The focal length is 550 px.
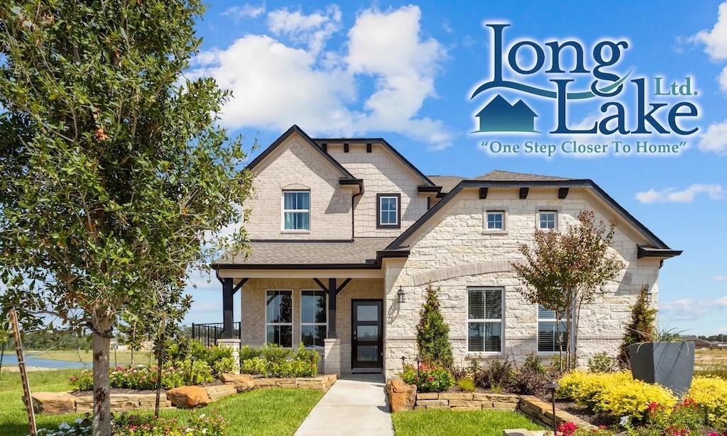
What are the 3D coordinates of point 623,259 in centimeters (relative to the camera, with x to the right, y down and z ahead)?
(724, 115, 1529)

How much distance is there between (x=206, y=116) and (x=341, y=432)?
236 inches

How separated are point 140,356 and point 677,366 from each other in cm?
2097

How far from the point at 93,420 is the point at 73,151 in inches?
165

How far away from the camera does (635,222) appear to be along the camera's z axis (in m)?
15.1

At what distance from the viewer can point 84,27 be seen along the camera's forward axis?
7.64m

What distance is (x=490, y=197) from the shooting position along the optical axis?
50.1ft

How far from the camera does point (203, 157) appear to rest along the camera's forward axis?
8039 mm

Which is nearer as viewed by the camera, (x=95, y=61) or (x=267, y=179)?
(x=95, y=61)

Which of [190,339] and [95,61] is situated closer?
[95,61]

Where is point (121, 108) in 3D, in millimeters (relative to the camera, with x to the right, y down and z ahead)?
(-3133, -1422, 7098)

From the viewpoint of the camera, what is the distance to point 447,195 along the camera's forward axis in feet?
48.4

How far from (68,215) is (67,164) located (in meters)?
0.84

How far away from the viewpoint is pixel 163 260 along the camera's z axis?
7609mm

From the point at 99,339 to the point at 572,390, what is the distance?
874 cm

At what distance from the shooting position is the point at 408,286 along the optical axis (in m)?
15.0

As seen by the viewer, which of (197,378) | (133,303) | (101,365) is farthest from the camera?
(197,378)

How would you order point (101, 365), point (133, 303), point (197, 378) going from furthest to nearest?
point (197, 378), point (101, 365), point (133, 303)

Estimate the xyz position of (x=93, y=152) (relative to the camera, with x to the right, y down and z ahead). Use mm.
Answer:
(-3627, -886, 7375)

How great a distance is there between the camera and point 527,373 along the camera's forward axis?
12.5 metres

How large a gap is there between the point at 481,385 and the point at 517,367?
6.59ft

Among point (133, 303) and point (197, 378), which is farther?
point (197, 378)

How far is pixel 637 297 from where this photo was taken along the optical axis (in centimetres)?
1525
